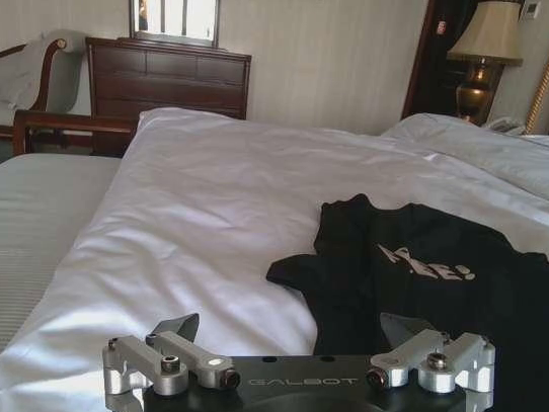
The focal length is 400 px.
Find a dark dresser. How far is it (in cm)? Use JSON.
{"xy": [138, 77], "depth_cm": 289.9}
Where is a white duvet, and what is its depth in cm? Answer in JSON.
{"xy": [214, 196], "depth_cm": 75.0}
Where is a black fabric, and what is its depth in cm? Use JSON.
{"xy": [416, 260], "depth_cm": 60.4}
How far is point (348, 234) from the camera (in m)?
0.63
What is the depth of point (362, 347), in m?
0.40
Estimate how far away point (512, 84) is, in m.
2.52
